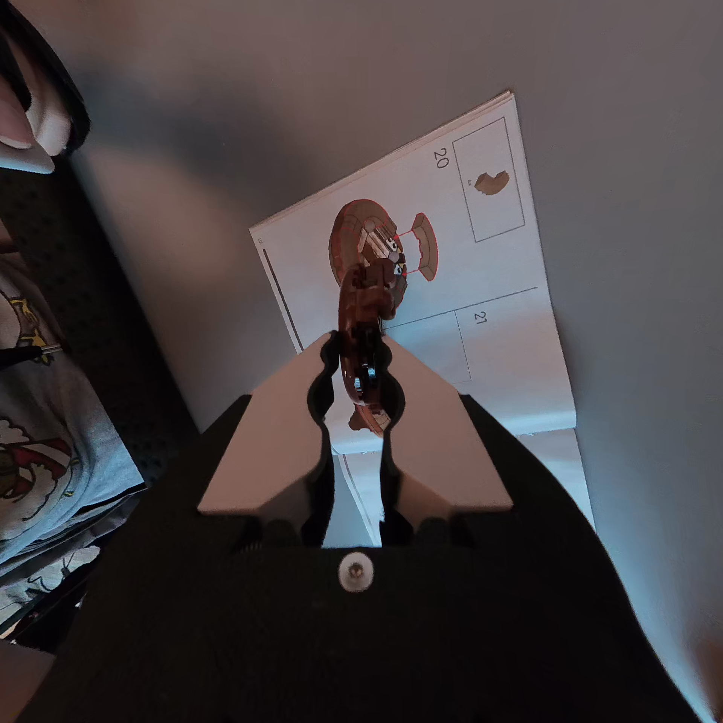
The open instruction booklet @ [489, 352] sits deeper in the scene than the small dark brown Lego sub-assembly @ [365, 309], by 56 mm.
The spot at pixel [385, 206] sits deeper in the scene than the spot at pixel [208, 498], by 122 mm.
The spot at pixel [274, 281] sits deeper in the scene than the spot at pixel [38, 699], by 188 mm.
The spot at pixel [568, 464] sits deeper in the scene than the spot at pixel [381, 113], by 29 mm.
